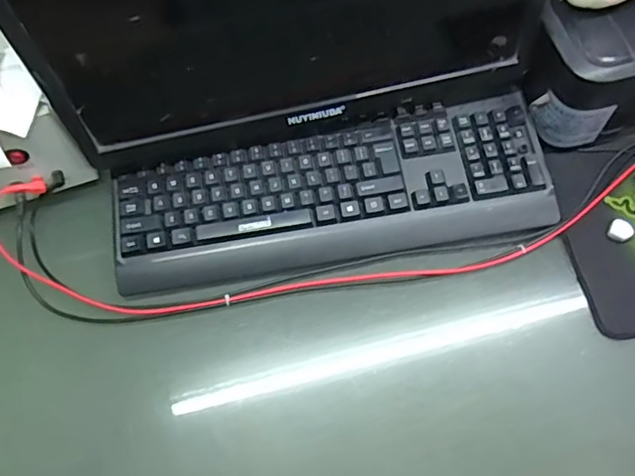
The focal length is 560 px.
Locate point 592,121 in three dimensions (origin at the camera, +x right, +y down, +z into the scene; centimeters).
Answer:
(27.2, -11.5, 54.1)

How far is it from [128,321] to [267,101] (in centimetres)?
39.1

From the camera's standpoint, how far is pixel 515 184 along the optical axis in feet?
1.79

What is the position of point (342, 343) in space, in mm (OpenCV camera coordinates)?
(23, 98, 518)

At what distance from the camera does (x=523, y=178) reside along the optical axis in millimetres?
548

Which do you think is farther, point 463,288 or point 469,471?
point 463,288

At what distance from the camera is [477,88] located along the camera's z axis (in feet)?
1.91

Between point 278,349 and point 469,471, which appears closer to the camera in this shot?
point 469,471

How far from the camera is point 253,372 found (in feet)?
1.69

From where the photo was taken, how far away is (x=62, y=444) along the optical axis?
514 mm

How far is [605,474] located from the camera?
459mm

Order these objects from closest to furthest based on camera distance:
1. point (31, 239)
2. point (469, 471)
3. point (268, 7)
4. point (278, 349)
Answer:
point (469, 471), point (278, 349), point (31, 239), point (268, 7)

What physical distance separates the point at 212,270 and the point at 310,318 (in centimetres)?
10.5

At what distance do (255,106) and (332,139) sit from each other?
26.4 centimetres

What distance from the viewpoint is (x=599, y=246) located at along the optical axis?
21.17 inches

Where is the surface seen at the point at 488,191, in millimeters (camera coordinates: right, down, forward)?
(169, -46, 544)

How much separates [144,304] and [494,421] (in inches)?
13.39

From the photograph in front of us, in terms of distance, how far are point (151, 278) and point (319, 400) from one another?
19.7cm

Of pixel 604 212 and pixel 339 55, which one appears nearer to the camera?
pixel 604 212

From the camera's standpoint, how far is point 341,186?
0.55 metres

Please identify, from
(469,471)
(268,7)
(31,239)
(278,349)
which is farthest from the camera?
(268,7)

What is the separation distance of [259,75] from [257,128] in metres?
0.25

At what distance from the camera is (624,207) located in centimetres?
55.9
